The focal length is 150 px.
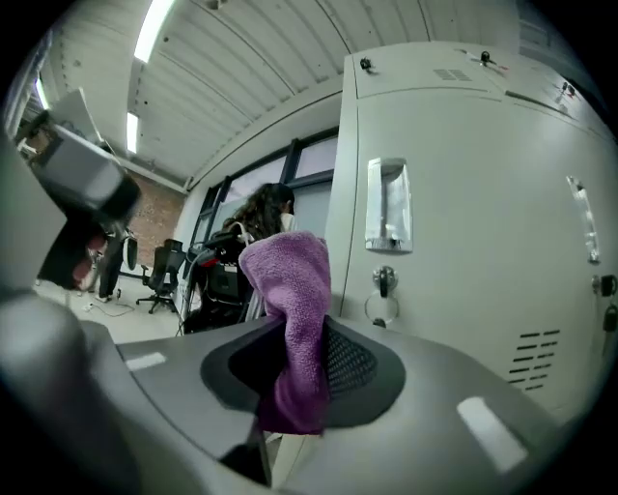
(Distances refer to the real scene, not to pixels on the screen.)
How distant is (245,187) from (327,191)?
157.5 cm

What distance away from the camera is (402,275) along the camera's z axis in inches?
4.32

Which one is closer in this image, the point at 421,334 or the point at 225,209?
the point at 421,334

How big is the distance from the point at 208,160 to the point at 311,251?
11.874 feet

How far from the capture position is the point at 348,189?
158 millimetres

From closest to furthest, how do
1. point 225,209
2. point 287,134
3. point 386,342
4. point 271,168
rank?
point 386,342, point 287,134, point 271,168, point 225,209

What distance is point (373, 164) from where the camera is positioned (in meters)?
0.149

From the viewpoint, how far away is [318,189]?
1274mm

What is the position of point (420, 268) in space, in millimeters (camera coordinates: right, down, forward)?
(95, 20, 103)

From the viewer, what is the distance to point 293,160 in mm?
1560

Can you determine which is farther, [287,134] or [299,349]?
[287,134]

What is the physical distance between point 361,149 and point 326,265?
0.523 feet

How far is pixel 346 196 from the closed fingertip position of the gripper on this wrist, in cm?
12.8

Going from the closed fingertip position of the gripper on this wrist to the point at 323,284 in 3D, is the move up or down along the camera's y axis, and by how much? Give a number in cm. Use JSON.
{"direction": "up", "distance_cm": 2.5}

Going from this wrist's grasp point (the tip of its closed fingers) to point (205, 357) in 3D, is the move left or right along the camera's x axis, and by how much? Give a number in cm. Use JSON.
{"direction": "left", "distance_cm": 3.5}

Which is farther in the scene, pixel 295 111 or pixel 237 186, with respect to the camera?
pixel 237 186

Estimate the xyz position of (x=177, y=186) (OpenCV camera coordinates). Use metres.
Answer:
(-3.445, -1.541, 2.972)

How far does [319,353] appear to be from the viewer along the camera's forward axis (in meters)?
0.084

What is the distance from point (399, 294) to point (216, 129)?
287.2cm

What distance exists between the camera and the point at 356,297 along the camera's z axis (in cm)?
12.4

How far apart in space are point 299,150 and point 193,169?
297.1 centimetres

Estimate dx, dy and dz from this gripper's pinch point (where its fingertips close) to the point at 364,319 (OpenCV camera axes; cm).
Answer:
(5.8, 1.3, 0.9)

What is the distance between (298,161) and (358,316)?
6.019 ft

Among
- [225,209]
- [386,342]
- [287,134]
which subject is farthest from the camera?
[225,209]

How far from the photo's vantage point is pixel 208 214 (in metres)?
2.698

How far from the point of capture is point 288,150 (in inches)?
67.92

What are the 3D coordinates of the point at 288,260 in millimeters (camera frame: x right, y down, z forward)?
(-12, 11, 93)
